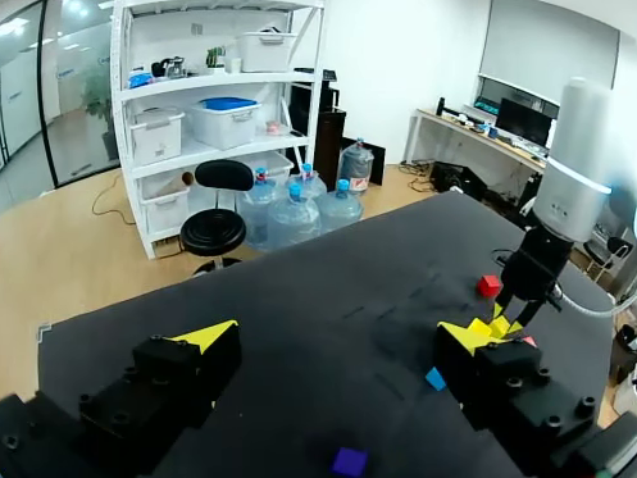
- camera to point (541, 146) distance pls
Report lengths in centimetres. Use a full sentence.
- In this image, the depth of point (541, 146) is roughly 182.2 cm.
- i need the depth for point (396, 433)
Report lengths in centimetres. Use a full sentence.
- Measured from the camera, point (396, 433) is 25.4 cm away.
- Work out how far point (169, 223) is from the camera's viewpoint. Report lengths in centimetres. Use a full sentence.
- In camera coordinates, point (169, 223) has a depth of 141.4 cm.
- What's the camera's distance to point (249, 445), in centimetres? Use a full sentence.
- Relative to the camera, point (249, 445) sits at a depth of 23.3 cm.
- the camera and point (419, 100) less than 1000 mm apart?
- no
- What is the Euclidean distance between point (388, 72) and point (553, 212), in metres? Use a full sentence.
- The real-world distance between point (388, 72) and point (553, 212) is approximately 2.326 m.
